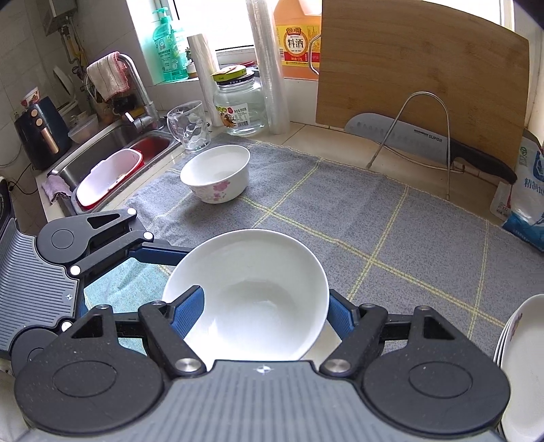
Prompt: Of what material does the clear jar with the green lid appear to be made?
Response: Glass

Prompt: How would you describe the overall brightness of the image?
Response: Bright and well lit

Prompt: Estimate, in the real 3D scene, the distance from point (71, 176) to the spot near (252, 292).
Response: ~1.031 m

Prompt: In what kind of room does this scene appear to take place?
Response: A kitchen

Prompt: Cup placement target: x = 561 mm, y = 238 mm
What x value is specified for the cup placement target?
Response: The specified x value is 561 mm.

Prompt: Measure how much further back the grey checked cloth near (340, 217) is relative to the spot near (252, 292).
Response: ~0.167 m

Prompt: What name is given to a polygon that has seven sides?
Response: A heptagon

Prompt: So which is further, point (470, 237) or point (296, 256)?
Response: point (470, 237)

